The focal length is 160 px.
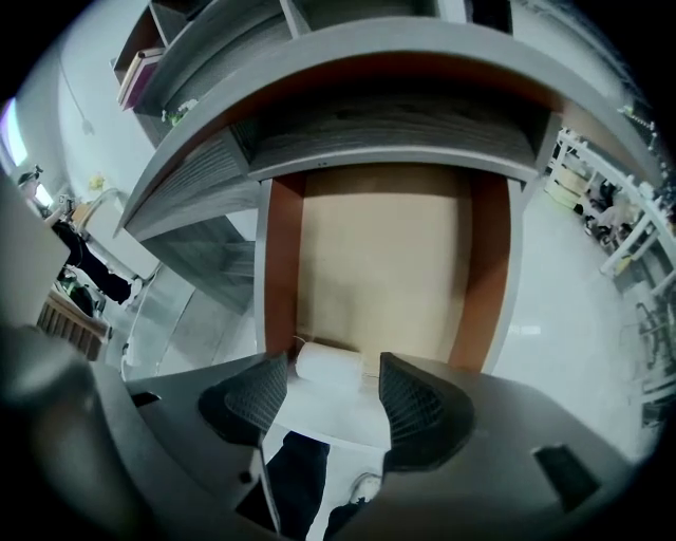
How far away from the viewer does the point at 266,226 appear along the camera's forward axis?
108 mm

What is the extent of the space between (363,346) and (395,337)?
0.108 ft

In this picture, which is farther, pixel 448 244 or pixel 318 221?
pixel 318 221

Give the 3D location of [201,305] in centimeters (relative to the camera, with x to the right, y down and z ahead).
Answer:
(-55.0, 13.0, 52.4)

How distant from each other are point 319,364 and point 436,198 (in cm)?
17.8

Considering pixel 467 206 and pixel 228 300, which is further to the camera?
pixel 228 300

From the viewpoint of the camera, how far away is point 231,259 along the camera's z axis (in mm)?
540

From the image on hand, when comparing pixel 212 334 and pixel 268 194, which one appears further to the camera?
pixel 212 334

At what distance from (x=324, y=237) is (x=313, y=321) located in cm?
8.9

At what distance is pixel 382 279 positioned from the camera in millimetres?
140

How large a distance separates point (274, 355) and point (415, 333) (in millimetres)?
123

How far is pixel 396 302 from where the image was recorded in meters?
0.139

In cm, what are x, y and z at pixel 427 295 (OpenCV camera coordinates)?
(8.0, 1.9, 13.0)

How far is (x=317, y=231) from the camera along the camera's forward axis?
0.152 meters

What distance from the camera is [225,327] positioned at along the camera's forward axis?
58.0 cm

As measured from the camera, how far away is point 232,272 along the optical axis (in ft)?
1.776

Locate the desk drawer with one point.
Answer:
(282, 264)

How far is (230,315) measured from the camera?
57.6 cm
